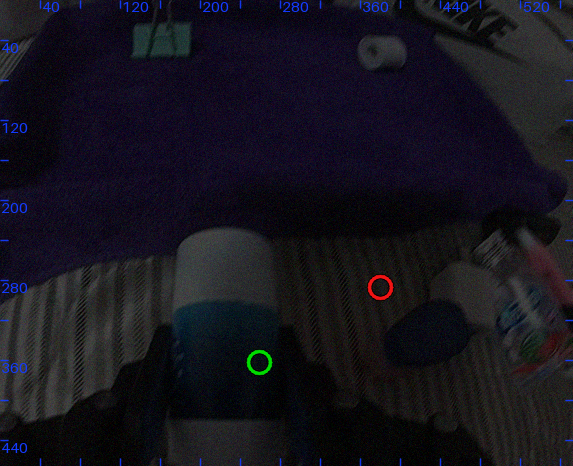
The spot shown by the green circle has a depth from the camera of 9.2 centimetres.
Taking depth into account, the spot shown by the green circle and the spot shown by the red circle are 7.9 centimetres apart.
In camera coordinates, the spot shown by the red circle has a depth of 15.1 centimetres.
